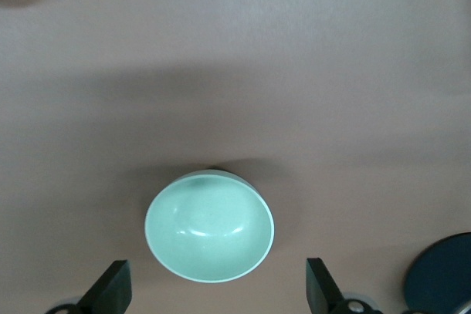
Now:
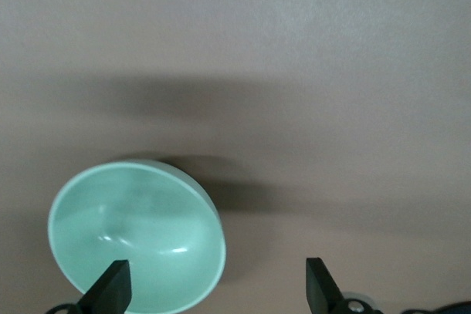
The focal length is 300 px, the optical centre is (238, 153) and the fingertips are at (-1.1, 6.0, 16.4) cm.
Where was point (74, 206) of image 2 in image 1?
[158, 213]
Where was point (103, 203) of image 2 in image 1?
[176, 206]
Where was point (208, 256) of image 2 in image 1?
[260, 231]
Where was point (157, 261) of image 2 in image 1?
[222, 242]
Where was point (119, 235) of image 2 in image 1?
[190, 228]
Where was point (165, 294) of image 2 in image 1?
[232, 264]
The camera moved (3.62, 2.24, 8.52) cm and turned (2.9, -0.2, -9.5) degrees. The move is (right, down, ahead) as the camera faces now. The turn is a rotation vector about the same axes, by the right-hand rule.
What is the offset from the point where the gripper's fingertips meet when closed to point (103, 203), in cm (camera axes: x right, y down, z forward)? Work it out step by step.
Same point in image 1: (176, 206)
Lens distortion: small
Corrected for the turn = (176, 206) rotated by (-2.9, 0.2, 9.5) degrees = (167, 211)
Parallax in x = 167 − 103 = 64 px
Pixels from centre = 167 − 238 = -71 px
Depth = (focal length × move right − pixels from centre × move ahead) / parallax = (300 × 3.62 − (-71) × 8.52) / 64 = (1086 − (-604.92)) / 64 = 1690.92 / 64 = 26.4 cm
Right of the camera = (x − centre x) × depth / focal length = (103 − 238) × 26.4 / 300 = -11.9 cm
Down from the camera = (y − centre y) × depth / focal length = (203 − 153) × 26.4 / 300 = 4.4 cm
From the fingertips = (right, down, depth) − fingertips = (-11.9, 4.4, 26.4) − (-1.1, 6.0, 16.4) = (-10.8, -1.6, 10.0) cm
Would the fingertips close on that exact spot? no
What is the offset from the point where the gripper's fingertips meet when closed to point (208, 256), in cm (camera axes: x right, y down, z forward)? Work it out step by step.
Same point in image 1: (260, 231)
Lens distortion: small
Corrected for the turn = (260, 231) rotated by (-2.9, 0.2, 9.5) degrees = (247, 250)
Parallax in x = 247 − 208 = 39 px
Pixels from centre = 247 − 238 = 9 px
Depth = (focal length × move right − pixels from centre × move ahead) / parallax = (300 × 3.62 − 9 × 8.52) / 39 = (1086 − 76.68) / 39 = 1009.32 / 39 = 25.9 cm
Right of the camera = (x − centre x) × depth / focal length = (208 − 238) × 25.9 / 300 = -2.6 cm
Down from the camera = (y − centre y) × depth / focal length = (256 − 153) × 25.9 / 300 = 8.9 cm
From the fingertips = (right, down, depth) − fingertips = (-2.6, 8.9, 25.9) − (-1.1, 6.0, 16.4) = (-1.5, 2.9, 9.5) cm
Would the fingertips close on that exact spot? no
